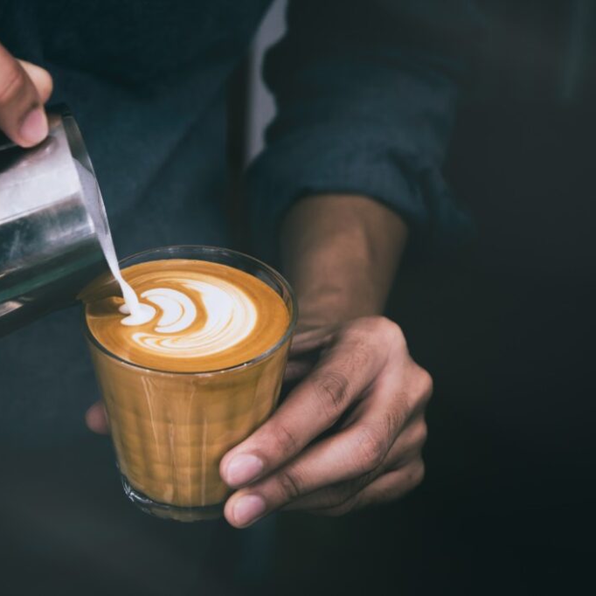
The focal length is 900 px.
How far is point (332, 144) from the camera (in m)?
0.493
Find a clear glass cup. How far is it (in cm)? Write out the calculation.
Location: (187, 407)
Edge pixels: (149, 512), (244, 254)
Apparent size = √((244 - 149)² + (512 - 254)²) = 275 px
True size ≈ 11.0 cm
Depth = focal length × true size / apparent size = 900 × 11.0 / 275 = 36.0 cm
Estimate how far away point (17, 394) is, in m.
0.481
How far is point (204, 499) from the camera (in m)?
0.393
